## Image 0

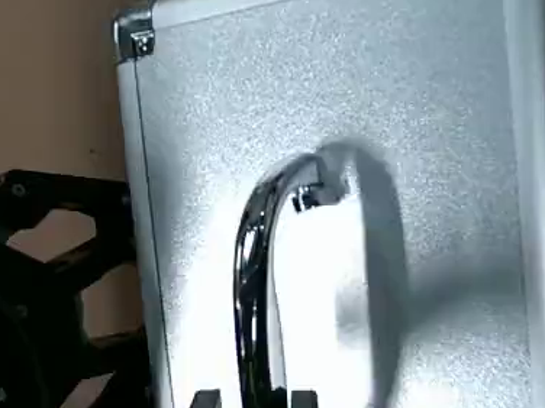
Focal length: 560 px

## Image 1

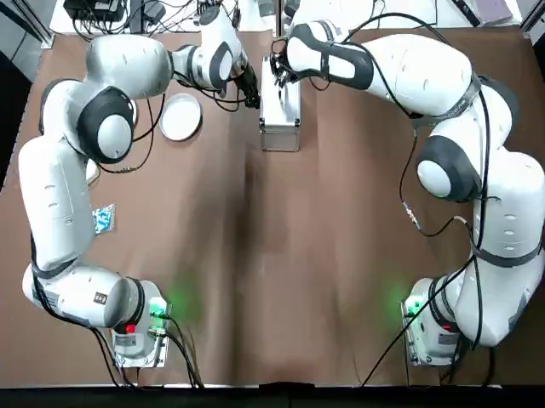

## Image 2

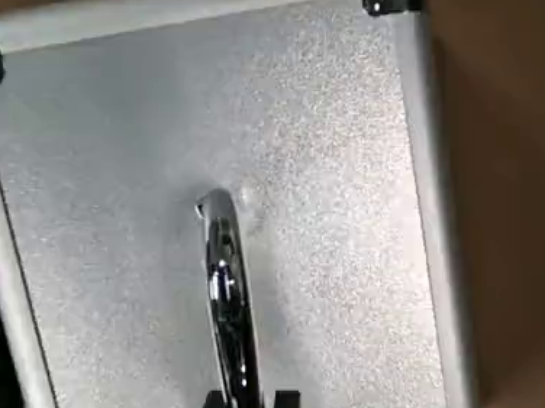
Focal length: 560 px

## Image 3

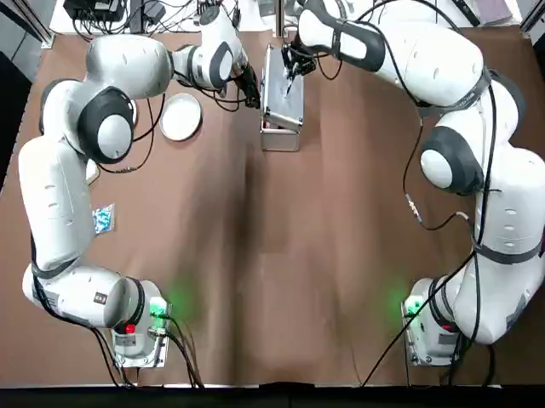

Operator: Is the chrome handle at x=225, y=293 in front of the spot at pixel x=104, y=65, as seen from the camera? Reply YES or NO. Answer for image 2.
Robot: YES
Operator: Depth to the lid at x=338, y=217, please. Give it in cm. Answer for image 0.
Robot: 19.1 centimeters
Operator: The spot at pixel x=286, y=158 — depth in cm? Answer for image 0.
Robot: 19.7 centimeters
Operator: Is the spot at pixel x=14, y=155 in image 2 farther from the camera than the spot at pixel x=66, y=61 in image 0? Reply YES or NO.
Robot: NO
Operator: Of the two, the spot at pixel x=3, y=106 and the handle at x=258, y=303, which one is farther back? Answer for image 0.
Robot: the spot at pixel x=3, y=106
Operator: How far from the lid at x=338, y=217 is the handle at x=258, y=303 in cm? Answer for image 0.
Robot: 5.4 centimeters
